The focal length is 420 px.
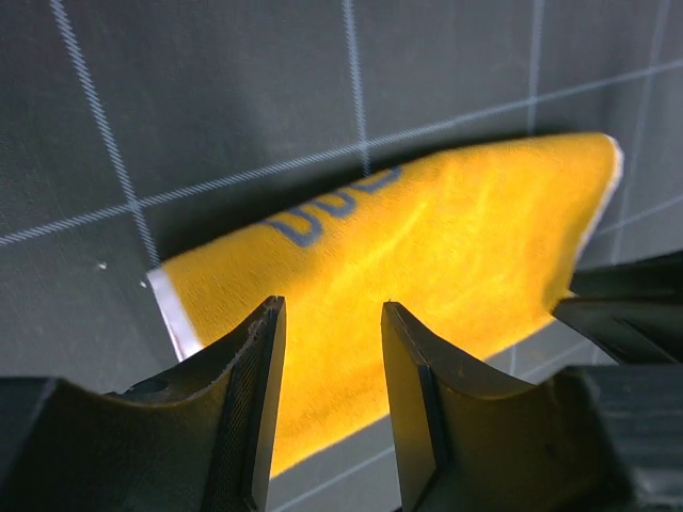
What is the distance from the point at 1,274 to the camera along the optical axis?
0.508 ft

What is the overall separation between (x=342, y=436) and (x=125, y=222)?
148mm

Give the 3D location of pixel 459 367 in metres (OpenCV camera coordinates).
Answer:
(0.024, 0.022, 0.085)

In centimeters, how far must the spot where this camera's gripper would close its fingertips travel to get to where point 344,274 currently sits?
4.5

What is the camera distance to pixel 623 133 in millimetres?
281

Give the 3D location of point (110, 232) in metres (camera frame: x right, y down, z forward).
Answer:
(-0.092, -0.010, 0.166)

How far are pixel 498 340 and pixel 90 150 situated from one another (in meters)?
0.237

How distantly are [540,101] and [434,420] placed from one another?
22.6cm

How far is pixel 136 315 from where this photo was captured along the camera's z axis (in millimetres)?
183

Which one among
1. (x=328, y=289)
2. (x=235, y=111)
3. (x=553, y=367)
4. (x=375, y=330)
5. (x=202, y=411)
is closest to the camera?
(x=202, y=411)

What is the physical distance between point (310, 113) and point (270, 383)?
4.70 inches

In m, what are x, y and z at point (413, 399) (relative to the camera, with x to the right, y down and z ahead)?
(0.015, 0.030, 0.089)

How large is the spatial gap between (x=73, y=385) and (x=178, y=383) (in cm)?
4.2

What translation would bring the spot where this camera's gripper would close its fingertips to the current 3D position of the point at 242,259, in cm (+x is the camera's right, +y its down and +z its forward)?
(-3.8, -1.8, 2.4)

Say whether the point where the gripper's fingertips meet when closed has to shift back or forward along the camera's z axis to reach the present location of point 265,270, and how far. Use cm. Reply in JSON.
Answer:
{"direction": "forward", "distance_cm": 2.5}

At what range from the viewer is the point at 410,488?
0.094 meters

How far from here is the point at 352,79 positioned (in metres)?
0.186

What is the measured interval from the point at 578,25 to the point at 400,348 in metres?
0.229

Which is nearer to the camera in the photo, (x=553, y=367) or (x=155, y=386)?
(x=155, y=386)

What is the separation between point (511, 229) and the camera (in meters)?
0.238

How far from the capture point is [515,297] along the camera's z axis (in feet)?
0.857

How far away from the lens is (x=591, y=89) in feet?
0.826

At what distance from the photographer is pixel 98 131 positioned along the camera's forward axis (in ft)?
0.497

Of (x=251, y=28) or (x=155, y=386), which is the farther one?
(x=251, y=28)

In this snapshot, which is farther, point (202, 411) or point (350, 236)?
point (350, 236)

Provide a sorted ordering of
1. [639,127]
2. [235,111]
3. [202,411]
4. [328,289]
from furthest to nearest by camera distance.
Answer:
[639,127], [328,289], [235,111], [202,411]

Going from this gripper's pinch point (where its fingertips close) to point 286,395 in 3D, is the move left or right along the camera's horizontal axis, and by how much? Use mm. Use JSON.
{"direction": "left", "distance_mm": 24}
